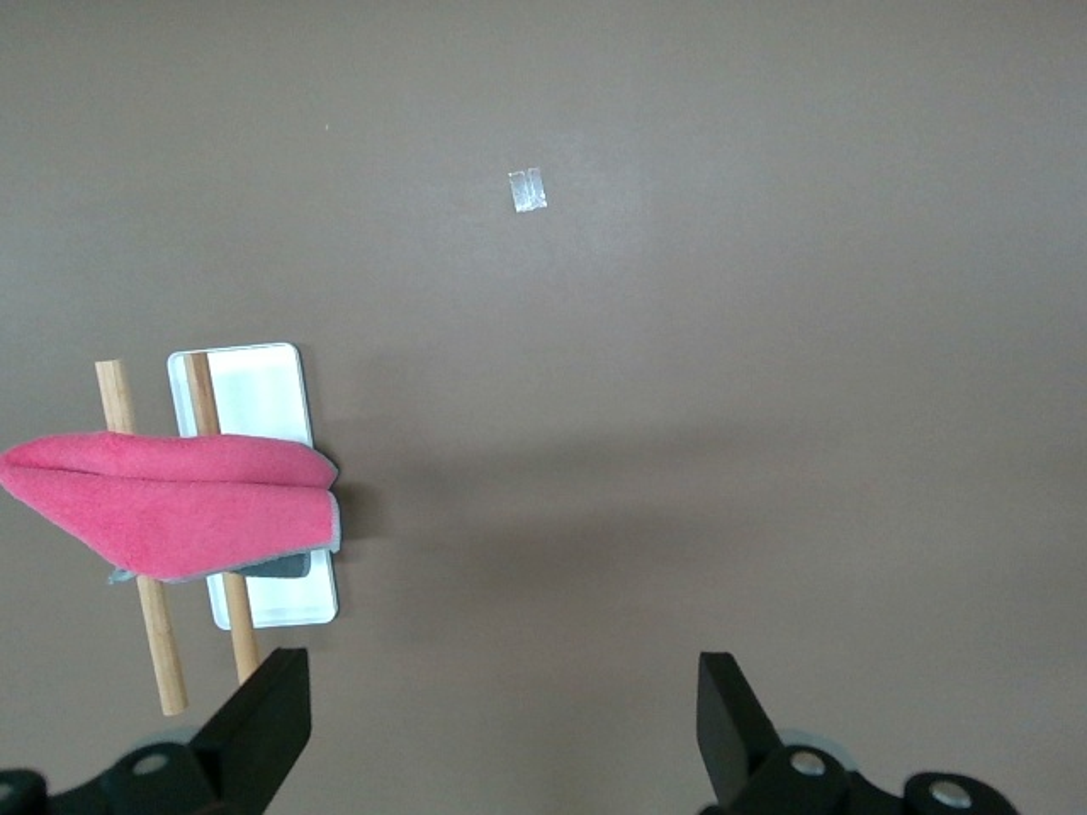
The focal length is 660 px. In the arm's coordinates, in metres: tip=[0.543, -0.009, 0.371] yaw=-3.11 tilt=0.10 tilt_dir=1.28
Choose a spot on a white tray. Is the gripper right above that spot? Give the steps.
White tray: at (259, 382)
Where the gripper would land: (551, 405)
Offset right in the picture ~ -0.237 m
Offset up in the picture ~ 0.023 m
Picture right, in the arm's axes = (cos(yaw), sin(yaw)) = (cos(-3.11), sin(-3.11)) = (-1.000, -0.032)
Picture up, in the arm's axes = (-sin(yaw), cos(yaw)) = (0.032, -1.000)
Move = offset right * picture right + offset up * picture up = -0.237 * (-1.000, -0.032) + 0.023 * (0.032, -1.000) = (0.238, -0.015) m
Target = tip + move = (0.543, -0.009) + (0.238, -0.015) = (0.781, -0.024) m
Distance to move = sqrt(0.238**2 + (-0.015)**2) = 0.238 m
Lined up (within 0.02 m)? 0.238 >= 0.02, so no
